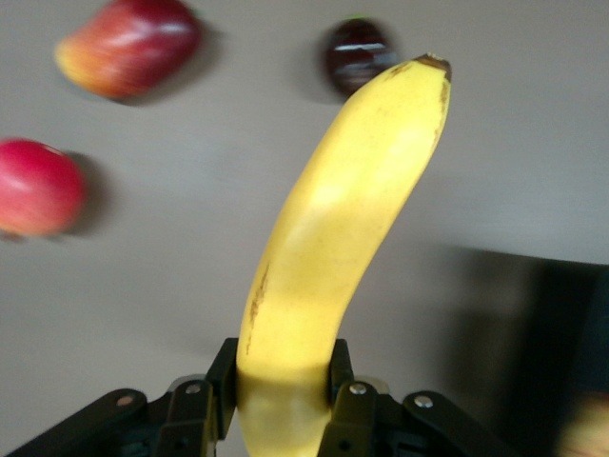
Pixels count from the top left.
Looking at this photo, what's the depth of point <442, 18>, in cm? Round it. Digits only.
32
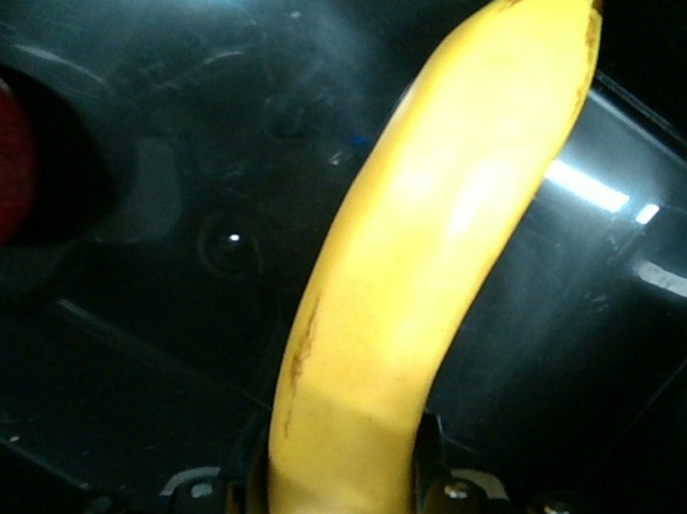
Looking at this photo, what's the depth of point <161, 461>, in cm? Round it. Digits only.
21
